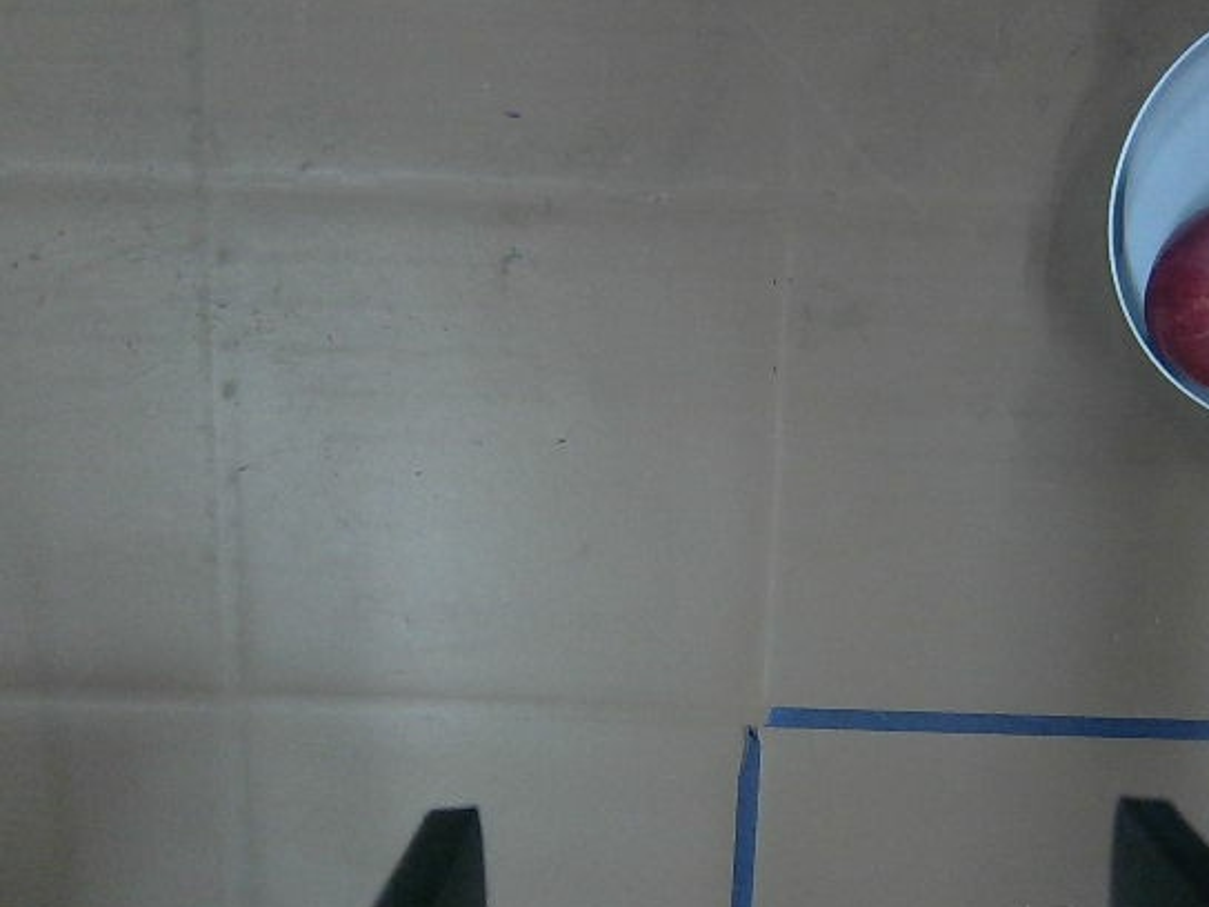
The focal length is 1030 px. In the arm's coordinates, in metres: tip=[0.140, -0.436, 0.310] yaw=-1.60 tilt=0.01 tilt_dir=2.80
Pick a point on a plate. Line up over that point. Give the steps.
Plate: pixel (1192, 154)
Going straight down, the gripper lands at: (746, 513)
Offset right in the picture ~ 0.194 m
Offset up in the picture ~ 0.156 m
Picture right, in the arm's axes = (cos(yaw), sin(yaw)) = (cos(-1.60), sin(-1.60)) = (-0.029, -1.000)
Picture up, in the arm's axes = (-sin(yaw), cos(yaw)) = (1.000, -0.029)
Move = offset right * picture right + offset up * picture up = 0.194 * (-0.029, -1.000) + 0.156 * (1.000, -0.029) = (0.150, -0.199) m
Target = tip + move = (0.140, -0.436) + (0.150, -0.199) = (0.290, -0.635) m
Length of the move = sqrt(0.150**2 + (-0.199)**2) = 0.249 m
Lined up already (within 0.02 m)? 0.249 >= 0.02, so no
